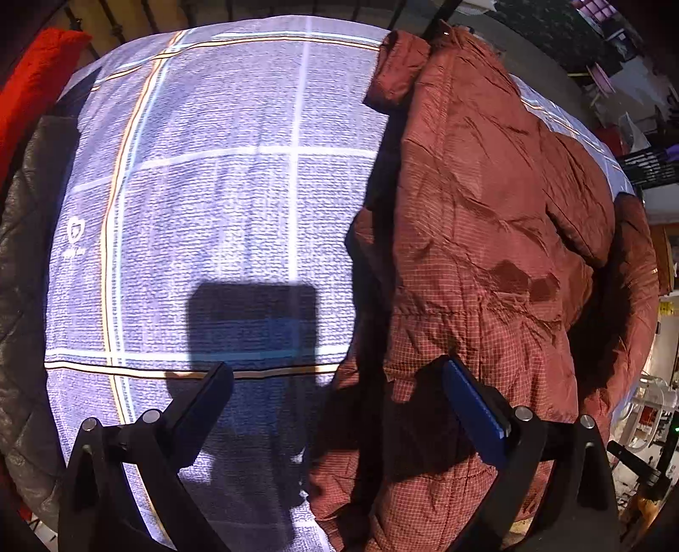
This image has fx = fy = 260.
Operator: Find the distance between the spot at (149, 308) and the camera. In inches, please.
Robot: 6.3in
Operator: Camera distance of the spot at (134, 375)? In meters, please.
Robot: 0.155m
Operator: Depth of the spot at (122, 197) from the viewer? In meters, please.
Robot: 0.157m
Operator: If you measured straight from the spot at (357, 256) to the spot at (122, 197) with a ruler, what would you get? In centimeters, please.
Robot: 20.8cm
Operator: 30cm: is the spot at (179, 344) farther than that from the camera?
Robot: no
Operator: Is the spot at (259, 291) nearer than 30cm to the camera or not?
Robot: yes
